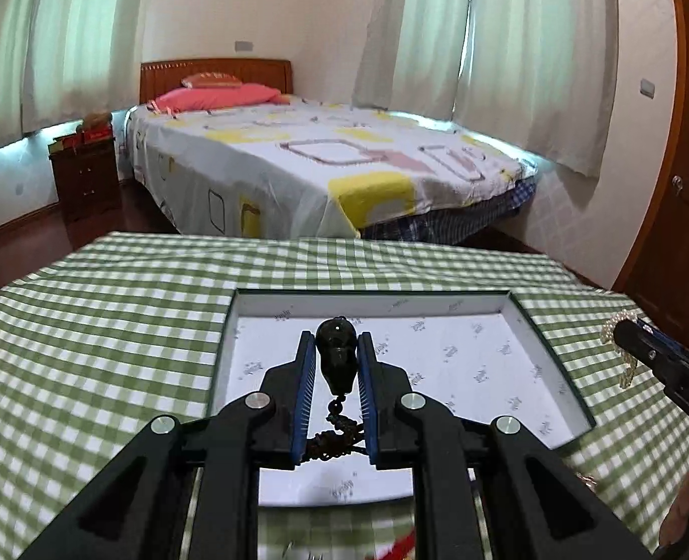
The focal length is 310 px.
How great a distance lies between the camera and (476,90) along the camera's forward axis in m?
1.362

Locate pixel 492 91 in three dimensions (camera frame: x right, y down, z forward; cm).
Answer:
(80.5, -99.2, 129.0)

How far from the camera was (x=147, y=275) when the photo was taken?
1.130ft

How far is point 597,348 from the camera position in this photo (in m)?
0.328

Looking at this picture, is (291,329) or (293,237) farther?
(293,237)

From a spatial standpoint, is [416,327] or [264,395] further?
[416,327]

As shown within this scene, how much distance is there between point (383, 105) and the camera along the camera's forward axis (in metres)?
1.801

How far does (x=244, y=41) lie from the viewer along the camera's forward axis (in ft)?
6.322

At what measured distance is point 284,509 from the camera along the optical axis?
168 millimetres

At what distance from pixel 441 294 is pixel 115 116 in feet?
7.536

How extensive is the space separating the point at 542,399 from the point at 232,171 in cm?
71.5

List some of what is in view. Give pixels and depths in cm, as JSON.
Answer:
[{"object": "tray", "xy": [558, 374], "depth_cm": 25.9}, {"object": "dark pendant", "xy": [336, 354], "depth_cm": 11.7}]

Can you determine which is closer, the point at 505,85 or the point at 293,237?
the point at 293,237

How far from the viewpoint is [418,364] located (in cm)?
29.2

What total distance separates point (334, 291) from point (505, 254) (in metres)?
0.417

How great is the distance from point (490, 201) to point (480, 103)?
2.599 feet

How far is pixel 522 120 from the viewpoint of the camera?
4.066 ft

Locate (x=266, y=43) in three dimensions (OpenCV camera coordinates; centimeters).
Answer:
(-67.7, -205.9, 206.7)
